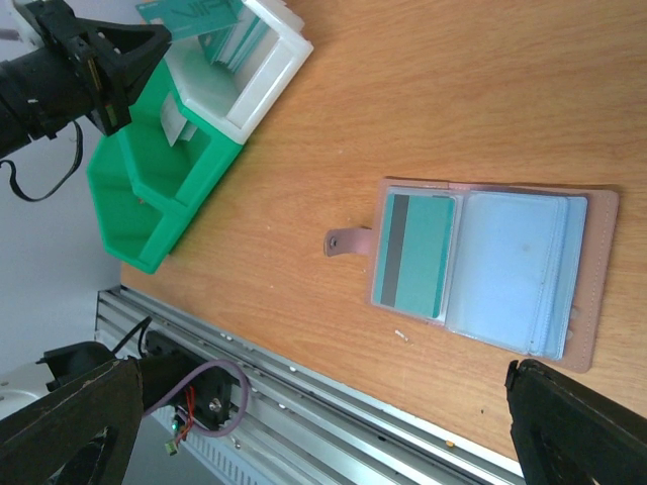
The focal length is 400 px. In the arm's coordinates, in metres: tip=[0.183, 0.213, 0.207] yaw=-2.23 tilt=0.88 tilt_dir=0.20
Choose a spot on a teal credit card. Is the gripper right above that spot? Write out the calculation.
Teal credit card: pixel (419, 221)
Going straight down, the gripper lands at: (537, 315)
Error right in the image ~ -0.078 m
Error up in the image ~ 0.061 m
Image right, in the arm's axes = (cos(yaw), sin(yaw)) = (cos(-2.23), sin(-2.23)) = (-0.612, -0.790)
Image up, in the arm's axes = (-sin(yaw), cos(yaw)) = (0.790, -0.612)
Move = error right * image right + error up * image up = -0.078 * (-0.612, -0.790) + 0.061 * (0.790, -0.612) = (0.096, 0.024) m
New position = tip + move = (0.183, 0.213) + (0.096, 0.024) = (0.279, 0.237) m
Distance to move = sqrt(0.096**2 + 0.024**2) = 0.099 m
Lined up (within 0.02 m)? 0.099 >= 0.02, so no
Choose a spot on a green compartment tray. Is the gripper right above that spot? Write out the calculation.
Green compartment tray: pixel (149, 184)
Going straight down, the gripper lands at: (537, 315)
Error right in the image ~ -0.375 m
Error up in the image ~ 0.121 m
Image right, in the arm's axes = (cos(yaw), sin(yaw)) = (cos(-2.23), sin(-2.23)) = (-0.612, -0.790)
Image up, in the arm's axes = (-sin(yaw), cos(yaw)) = (0.790, -0.612)
Move = error right * image right + error up * image up = -0.375 * (-0.612, -0.790) + 0.121 * (0.790, -0.612) = (0.325, 0.222) m
New position = tip + move = (0.183, 0.213) + (0.325, 0.222) = (0.508, 0.435) m
Distance to move = sqrt(0.325**2 + 0.222**2) = 0.394 m
Lined up (within 0.02 m)? 0.394 >= 0.02, so no
